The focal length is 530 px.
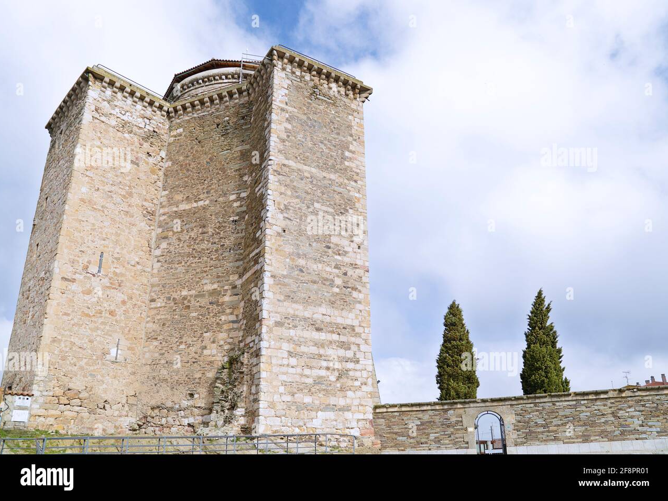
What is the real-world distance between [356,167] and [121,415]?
9613mm

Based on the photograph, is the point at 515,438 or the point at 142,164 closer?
the point at 515,438

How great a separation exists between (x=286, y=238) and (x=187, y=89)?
36.0 feet

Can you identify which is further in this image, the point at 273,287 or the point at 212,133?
the point at 212,133

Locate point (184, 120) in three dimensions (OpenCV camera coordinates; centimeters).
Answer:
(-498, -432, 1771)

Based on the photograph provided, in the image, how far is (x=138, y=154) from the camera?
16.7 meters

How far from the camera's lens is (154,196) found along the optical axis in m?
16.8

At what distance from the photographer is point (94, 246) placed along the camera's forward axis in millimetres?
14900

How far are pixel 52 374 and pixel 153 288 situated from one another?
11.9ft

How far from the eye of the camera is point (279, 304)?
13.3 metres

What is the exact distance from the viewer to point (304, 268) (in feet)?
46.2

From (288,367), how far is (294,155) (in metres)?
5.97

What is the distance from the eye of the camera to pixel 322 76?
660 inches

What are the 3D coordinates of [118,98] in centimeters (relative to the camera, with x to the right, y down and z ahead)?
(-681, -480, 1676)

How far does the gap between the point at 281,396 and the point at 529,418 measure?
6329mm

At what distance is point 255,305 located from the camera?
13.4m

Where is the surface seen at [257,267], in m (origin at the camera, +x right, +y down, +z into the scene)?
(-1.98, 0.43, 13.75)

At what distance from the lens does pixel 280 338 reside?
12986 millimetres

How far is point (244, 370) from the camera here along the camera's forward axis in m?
13.2

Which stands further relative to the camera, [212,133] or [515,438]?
[212,133]
